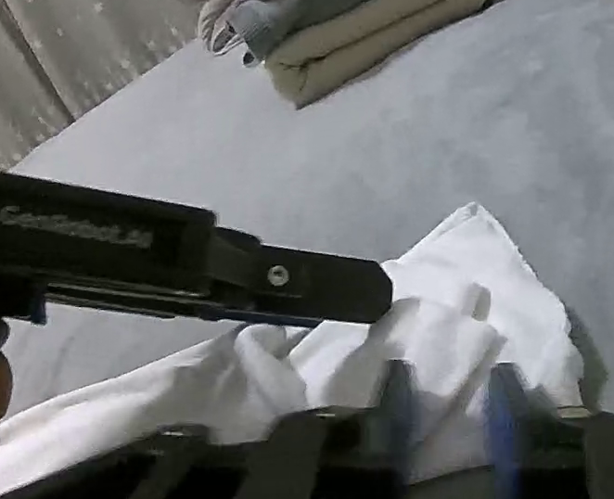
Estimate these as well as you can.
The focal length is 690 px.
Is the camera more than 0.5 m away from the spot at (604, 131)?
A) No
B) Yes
A)
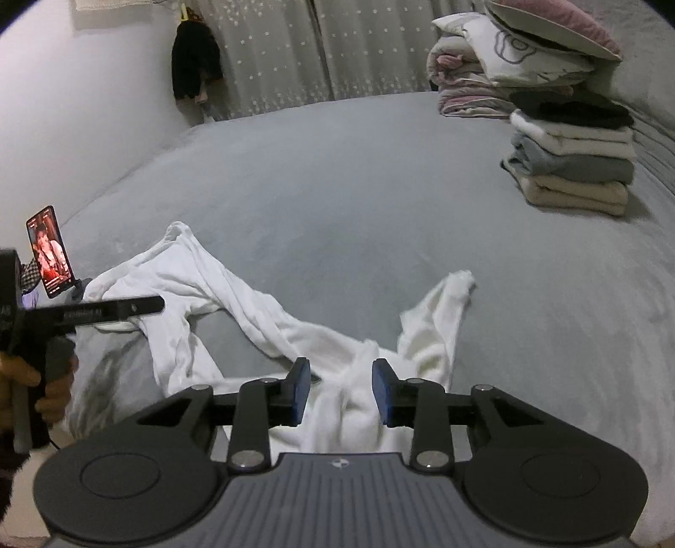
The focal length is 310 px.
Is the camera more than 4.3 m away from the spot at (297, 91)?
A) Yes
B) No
B)
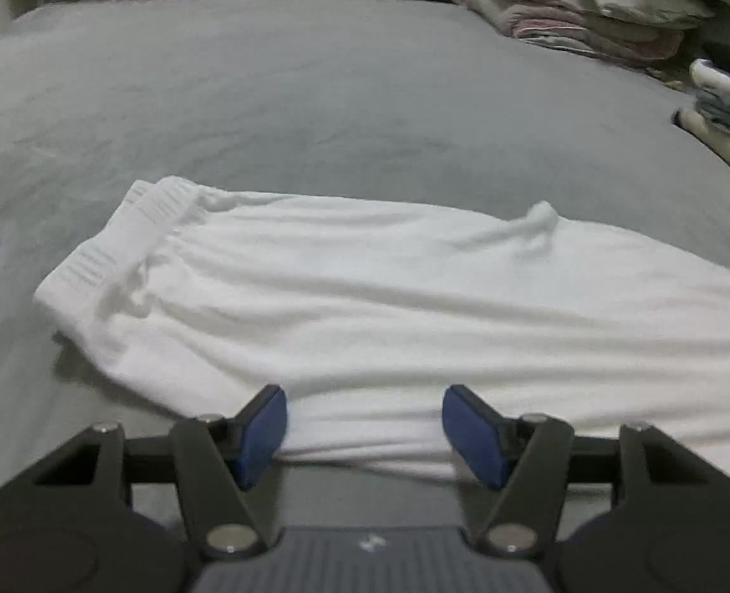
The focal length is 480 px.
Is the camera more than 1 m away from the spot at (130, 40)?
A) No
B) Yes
A)
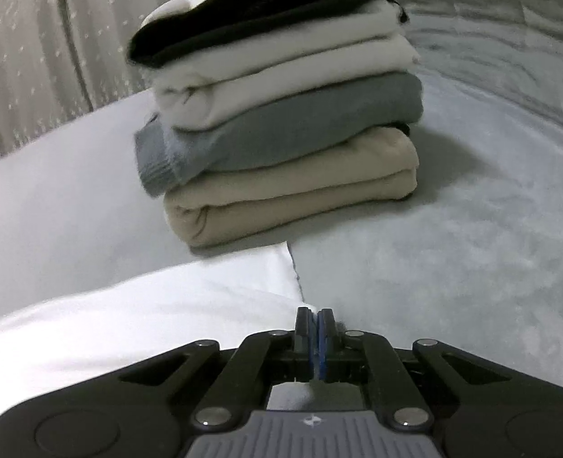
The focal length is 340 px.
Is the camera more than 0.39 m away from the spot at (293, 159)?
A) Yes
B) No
B)
